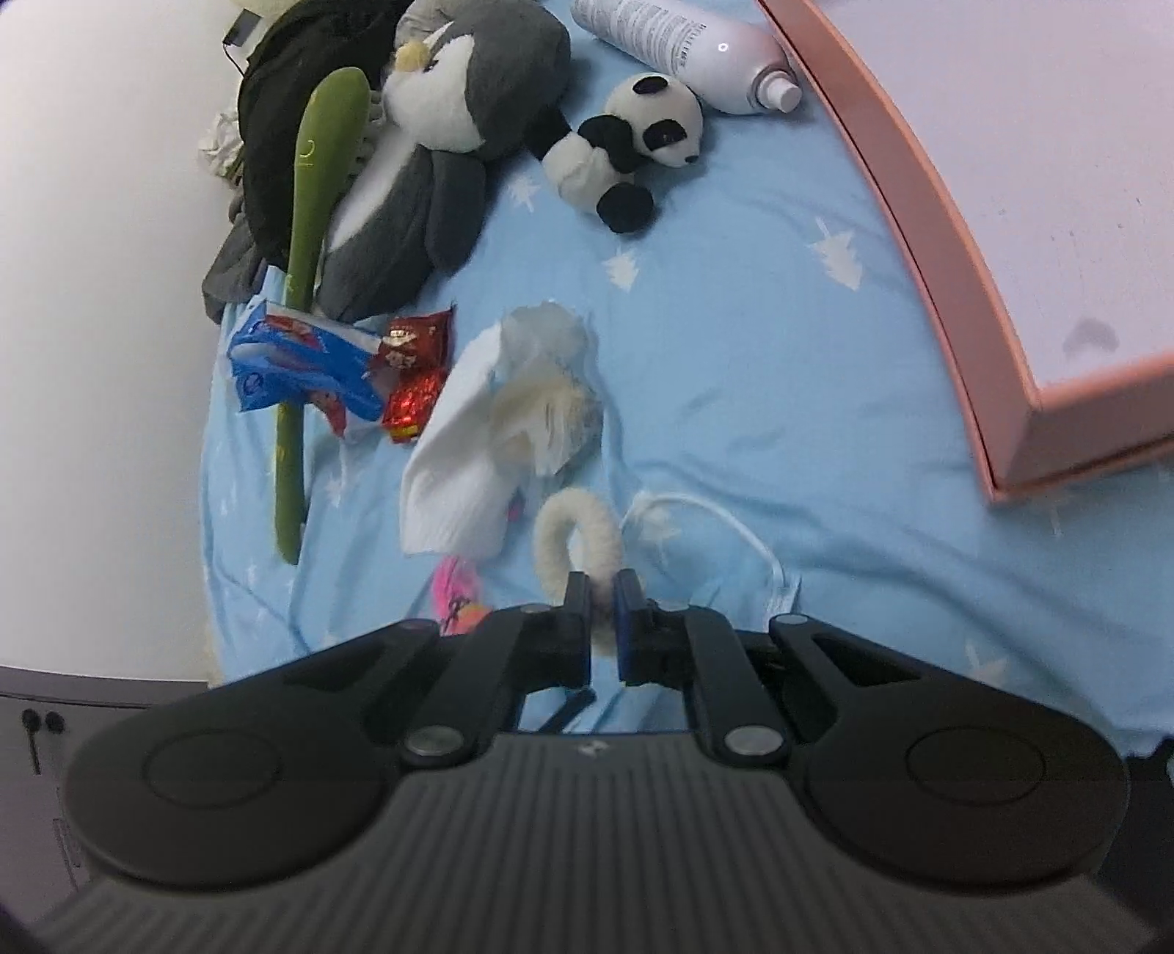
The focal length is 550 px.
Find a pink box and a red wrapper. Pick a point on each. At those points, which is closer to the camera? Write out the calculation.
Pink box: pixel (1045, 428), depth ≈ 8.0 cm
Red wrapper: pixel (409, 405), depth ≈ 36.0 cm
Compare the depths: 8.0 < 36.0
Closer to the camera: pink box
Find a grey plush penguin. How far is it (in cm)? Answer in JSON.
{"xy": [462, 94], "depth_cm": 31.0}
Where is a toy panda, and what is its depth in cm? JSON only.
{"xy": [650, 117], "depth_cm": 25.4}
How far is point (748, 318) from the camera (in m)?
0.244
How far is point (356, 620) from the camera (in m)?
0.381
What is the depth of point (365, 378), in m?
0.367
